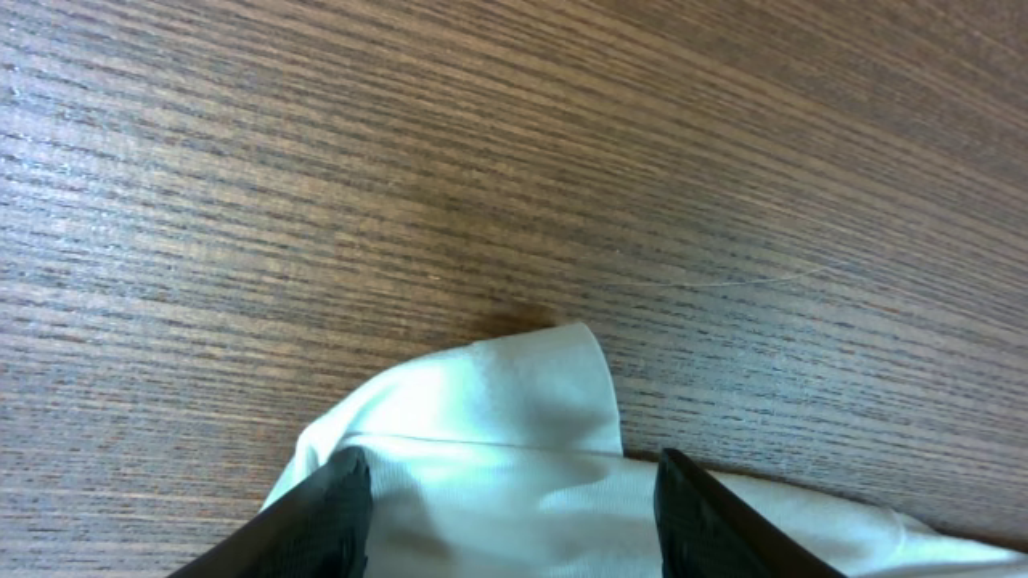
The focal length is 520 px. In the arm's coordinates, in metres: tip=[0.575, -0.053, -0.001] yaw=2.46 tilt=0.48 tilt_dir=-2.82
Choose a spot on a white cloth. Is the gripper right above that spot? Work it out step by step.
White cloth: at (511, 492)
Going straight down, the gripper lands at: (499, 457)
Offset right in the image ≈ 0.003 m
Offset up in the image ≈ -0.008 m
Image right, in the arm's axes = (cos(yaw), sin(yaw)) = (cos(2.46), sin(2.46)) = (-0.777, 0.630)
Image up, in the arm's axes = (-sin(yaw), cos(yaw)) = (-0.630, -0.777)
Move = offset right × image right + offset up × image up = 0.003 × (-0.777, 0.630) + (-0.008) × (-0.630, -0.777) = (0.003, 0.008) m
New position = tip + move = (0.575, -0.053) + (0.003, 0.008) = (0.578, -0.045) m
Length of the move = √(0.003² + 0.008²) = 0.009 m
Lined up (within 0.02 m)? 0.009 < 0.02, so yes
